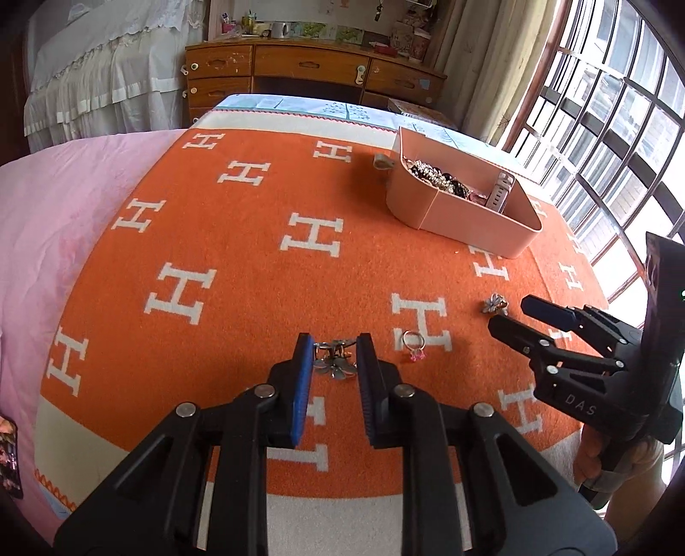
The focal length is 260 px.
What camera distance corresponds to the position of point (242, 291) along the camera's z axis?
0.571 ft

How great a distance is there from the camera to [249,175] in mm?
253

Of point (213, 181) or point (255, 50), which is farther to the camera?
point (255, 50)

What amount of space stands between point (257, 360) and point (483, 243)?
0.232 m

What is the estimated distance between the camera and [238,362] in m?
0.144

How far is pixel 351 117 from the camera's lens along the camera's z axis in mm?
402

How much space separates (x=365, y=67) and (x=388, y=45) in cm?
49.6

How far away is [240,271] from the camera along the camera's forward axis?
183 mm

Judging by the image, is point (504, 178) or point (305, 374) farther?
point (504, 178)

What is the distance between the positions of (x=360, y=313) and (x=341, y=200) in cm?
12.0

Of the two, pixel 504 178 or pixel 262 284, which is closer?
pixel 262 284

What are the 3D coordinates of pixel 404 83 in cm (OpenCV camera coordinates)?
(29.9, -80.9, 91.3)

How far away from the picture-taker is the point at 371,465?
0.389ft

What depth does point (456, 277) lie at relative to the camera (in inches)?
8.43

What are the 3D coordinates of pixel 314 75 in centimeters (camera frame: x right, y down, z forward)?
(-9.1, -83.1, 90.6)

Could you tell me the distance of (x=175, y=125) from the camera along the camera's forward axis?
1043 millimetres

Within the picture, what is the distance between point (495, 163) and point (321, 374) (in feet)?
1.646

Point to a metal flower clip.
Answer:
(335, 364)
